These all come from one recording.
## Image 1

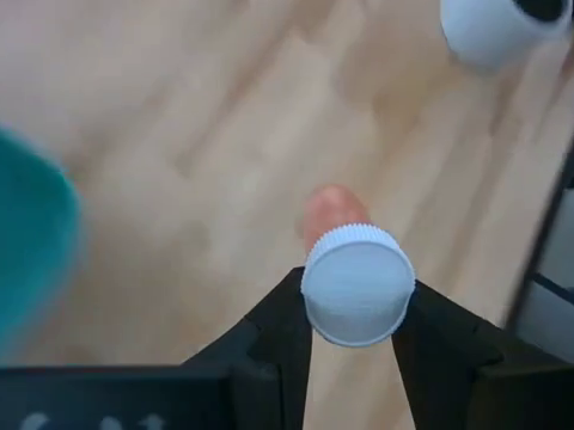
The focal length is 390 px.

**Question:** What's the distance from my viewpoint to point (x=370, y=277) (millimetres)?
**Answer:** roughly 86 mm

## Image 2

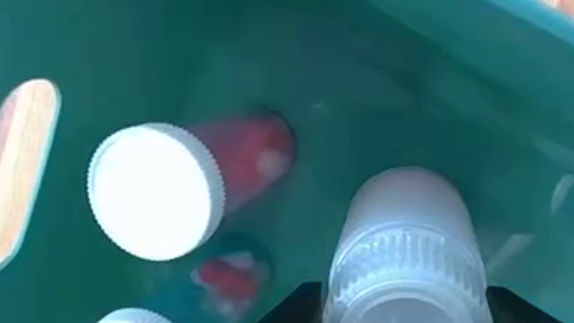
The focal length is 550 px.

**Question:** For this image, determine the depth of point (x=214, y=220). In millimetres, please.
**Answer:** roughly 109 mm

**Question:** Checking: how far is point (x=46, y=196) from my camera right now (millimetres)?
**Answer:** roughly 131 mm

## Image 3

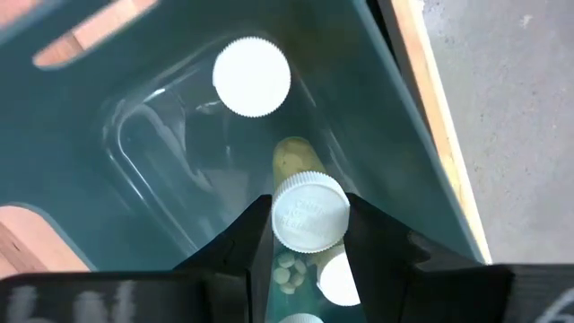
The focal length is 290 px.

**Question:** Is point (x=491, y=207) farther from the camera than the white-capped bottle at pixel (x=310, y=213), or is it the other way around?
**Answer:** point (x=491, y=207)

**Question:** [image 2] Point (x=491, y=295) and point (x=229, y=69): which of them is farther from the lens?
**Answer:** point (x=229, y=69)

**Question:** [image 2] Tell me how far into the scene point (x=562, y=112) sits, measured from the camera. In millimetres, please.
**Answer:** roughly 129 mm

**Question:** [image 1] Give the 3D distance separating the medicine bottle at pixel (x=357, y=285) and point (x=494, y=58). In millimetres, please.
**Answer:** roughly 374 mm

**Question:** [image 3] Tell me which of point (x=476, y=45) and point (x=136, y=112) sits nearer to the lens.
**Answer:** point (x=136, y=112)

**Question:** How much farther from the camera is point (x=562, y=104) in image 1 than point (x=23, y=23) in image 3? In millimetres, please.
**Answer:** 340 mm

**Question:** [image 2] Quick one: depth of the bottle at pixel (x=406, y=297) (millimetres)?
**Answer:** roughly 92 mm

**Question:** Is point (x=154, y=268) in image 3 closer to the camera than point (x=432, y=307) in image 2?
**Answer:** no

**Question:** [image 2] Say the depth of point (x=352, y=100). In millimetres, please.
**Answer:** roughly 155 mm

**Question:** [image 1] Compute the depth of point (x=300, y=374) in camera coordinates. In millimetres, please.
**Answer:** roughly 78 mm

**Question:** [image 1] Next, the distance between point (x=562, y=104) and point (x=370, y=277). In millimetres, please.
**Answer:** roughly 470 mm

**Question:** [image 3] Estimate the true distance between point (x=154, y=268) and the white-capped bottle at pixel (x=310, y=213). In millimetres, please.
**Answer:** roughly 108 mm

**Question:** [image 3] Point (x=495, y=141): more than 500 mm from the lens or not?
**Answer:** yes

